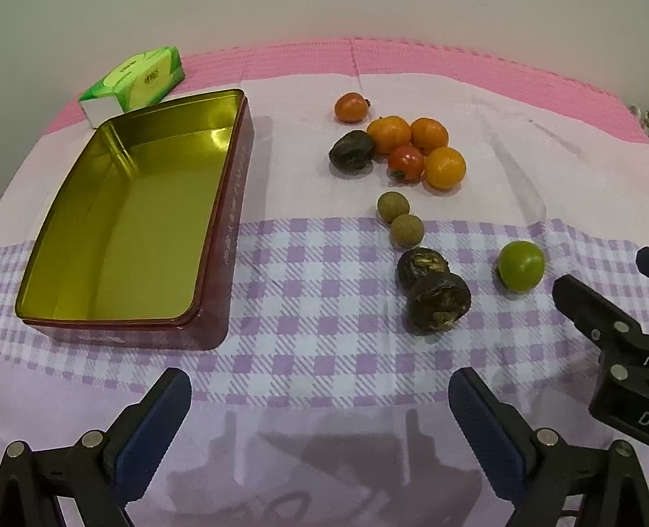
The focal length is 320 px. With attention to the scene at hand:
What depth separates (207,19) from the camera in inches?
15.44

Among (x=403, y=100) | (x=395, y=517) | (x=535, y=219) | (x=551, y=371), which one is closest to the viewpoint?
(x=395, y=517)

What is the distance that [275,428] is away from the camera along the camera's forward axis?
17.0cm

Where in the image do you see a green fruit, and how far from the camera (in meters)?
[521,265], 0.190 meters

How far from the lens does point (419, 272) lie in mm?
200

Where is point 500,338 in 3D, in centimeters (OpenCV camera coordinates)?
(12.3, 5.1, 19.4)

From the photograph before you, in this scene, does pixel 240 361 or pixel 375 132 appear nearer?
pixel 240 361

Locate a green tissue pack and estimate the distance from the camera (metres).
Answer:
(137, 79), 0.310 metres

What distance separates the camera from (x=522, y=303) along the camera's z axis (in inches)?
8.11

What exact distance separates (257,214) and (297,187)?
0.137ft

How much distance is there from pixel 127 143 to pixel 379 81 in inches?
12.50

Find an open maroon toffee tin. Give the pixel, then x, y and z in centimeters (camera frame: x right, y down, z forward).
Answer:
(64, 218), at (-24.3, -4.6, 22.4)

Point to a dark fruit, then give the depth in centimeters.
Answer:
[349,151], 24.7 centimeters

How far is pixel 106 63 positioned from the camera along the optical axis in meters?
0.42

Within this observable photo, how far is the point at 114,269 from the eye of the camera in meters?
0.23

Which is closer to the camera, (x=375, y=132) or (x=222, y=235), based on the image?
(x=222, y=235)

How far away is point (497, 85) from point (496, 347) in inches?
15.84

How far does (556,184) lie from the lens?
10.51 inches

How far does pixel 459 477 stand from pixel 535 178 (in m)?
0.28

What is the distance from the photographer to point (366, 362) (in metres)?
0.19

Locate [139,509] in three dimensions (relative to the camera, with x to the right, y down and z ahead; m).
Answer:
(-0.123, 0.161, 0.137)
